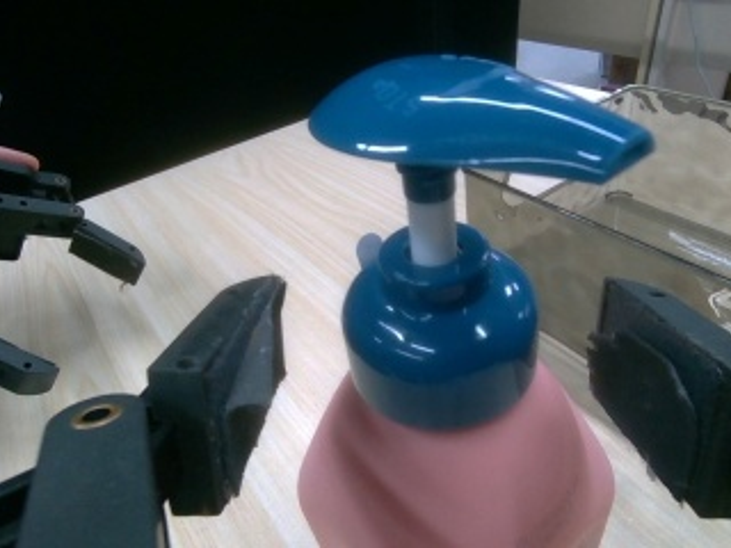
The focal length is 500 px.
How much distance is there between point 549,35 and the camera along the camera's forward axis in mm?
1781

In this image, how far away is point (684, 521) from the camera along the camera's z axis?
0.172 metres

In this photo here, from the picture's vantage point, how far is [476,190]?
0.789 ft

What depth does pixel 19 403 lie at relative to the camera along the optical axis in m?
0.271

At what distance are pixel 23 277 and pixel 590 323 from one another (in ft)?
1.252

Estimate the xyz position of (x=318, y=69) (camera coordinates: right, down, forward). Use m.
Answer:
(-0.113, -0.502, 1.224)

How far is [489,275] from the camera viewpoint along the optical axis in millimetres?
86

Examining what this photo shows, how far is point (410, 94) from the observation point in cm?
6.2

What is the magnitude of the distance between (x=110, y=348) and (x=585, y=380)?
260 millimetres

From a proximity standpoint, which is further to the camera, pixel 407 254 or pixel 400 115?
pixel 407 254

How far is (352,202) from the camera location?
39.1 cm

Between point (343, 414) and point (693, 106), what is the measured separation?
0.292 meters

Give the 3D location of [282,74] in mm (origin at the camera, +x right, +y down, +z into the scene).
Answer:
(-191, -462, 1157)

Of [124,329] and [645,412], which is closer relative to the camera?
[645,412]

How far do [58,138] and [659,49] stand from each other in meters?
1.623

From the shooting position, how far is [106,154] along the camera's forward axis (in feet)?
3.145

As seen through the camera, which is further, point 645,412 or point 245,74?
point 245,74

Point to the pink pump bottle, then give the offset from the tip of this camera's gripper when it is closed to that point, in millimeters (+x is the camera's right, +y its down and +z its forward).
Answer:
(458, 480), offset (3, 33, -19)
